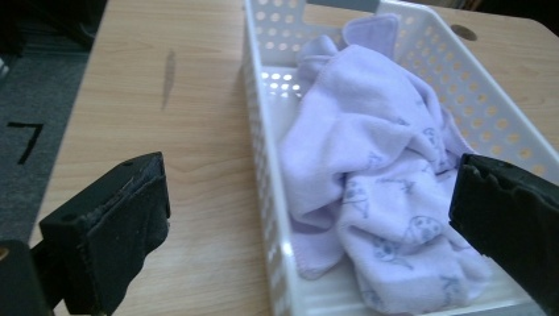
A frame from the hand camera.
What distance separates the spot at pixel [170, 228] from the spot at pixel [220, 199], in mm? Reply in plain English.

The straight-line distance between the spot at pixel [170, 228] and the spot at pixel [220, 199] is 40 millimeters.

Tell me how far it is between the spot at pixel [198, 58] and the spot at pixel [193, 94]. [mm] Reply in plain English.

Straight-line distance, the spot at pixel [198, 58] to the spot at pixel [193, 94]: 56 millimeters.

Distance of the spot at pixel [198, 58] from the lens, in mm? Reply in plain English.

The depth of the spot at pixel [198, 58] is 307 millimeters.

